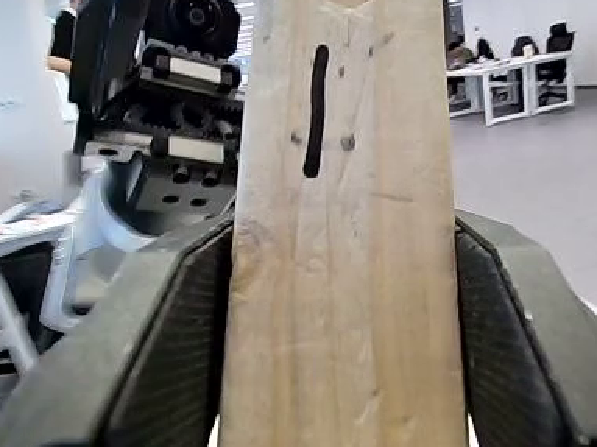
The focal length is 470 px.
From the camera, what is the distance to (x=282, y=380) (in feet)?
0.25

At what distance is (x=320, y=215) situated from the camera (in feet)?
0.27

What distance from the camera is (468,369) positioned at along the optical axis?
0.08 metres

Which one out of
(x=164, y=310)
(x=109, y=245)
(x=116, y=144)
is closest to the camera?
(x=164, y=310)

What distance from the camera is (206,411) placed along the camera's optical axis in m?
0.08

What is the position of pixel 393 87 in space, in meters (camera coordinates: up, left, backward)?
(0.025, -0.018, -0.085)

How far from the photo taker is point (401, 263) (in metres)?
0.08

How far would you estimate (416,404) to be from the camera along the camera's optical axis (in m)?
0.07

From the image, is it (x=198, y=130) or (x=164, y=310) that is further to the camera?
(x=198, y=130)

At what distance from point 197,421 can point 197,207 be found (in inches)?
4.57

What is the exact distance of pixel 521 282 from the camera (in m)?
0.06

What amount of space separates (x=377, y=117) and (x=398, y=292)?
31 mm

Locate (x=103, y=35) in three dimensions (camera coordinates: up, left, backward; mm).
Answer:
(54, 55, -136)

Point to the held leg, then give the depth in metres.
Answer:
(343, 193), 0.082 metres

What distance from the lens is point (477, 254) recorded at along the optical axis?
0.07 m

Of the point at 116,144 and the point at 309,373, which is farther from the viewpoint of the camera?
the point at 116,144

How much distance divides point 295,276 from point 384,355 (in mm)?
19

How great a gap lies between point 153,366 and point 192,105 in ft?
0.45
